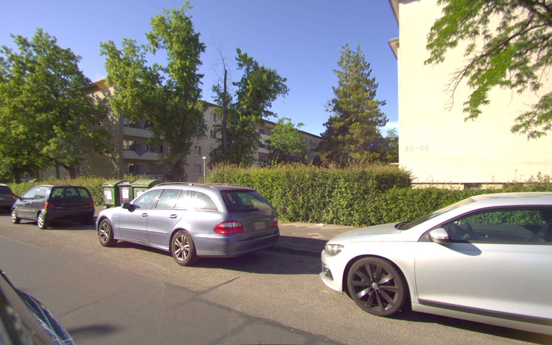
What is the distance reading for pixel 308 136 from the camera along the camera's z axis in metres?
76.4

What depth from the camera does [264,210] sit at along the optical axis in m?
5.44

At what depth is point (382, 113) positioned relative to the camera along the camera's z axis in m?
28.2

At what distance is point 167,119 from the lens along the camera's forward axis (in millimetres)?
28320

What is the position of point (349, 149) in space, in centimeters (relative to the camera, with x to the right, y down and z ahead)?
(771, -217, 2853)

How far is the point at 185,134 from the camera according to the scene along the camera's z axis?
29.3m

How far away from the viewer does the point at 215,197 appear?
16.4ft

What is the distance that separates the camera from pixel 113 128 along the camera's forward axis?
3387 centimetres

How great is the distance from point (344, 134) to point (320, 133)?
374cm

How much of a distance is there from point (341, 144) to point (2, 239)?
24.7 meters

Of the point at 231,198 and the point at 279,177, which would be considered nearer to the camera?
the point at 231,198

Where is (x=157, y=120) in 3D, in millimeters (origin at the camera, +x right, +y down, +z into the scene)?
(-11151, -4903, 28069)

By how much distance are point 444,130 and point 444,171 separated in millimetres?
2188

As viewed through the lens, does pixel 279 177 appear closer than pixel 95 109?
Yes

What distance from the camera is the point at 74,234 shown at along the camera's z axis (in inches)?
340

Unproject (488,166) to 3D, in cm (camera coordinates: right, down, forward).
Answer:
(1113, -25, 1470)

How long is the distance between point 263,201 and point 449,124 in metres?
14.3

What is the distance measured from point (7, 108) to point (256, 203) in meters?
36.9

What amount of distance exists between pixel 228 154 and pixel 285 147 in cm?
1233

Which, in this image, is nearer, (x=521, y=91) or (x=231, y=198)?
(x=231, y=198)

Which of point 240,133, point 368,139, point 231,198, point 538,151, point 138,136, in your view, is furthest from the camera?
point 138,136

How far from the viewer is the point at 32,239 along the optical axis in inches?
308

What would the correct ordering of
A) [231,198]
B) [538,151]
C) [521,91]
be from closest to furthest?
[231,198], [521,91], [538,151]
